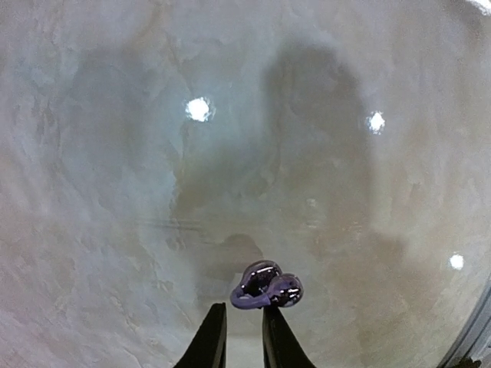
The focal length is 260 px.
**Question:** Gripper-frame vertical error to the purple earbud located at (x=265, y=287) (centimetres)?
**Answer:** 0.7 up

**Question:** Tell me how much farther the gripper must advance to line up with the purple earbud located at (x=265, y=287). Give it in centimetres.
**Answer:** 0.9

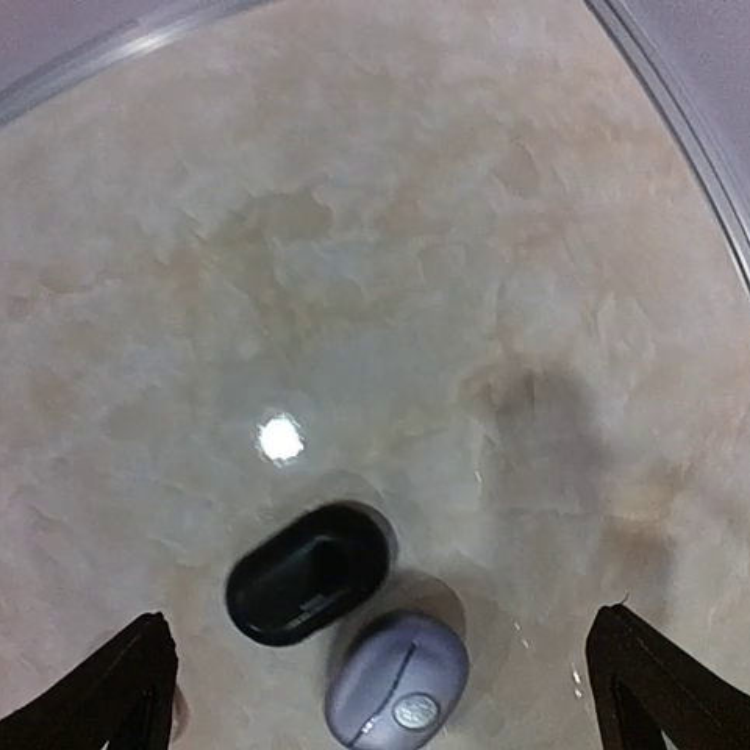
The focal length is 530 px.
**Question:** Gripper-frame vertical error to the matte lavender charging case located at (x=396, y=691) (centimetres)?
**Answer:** 8.8 down

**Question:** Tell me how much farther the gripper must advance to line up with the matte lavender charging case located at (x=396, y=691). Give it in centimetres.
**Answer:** 4.3

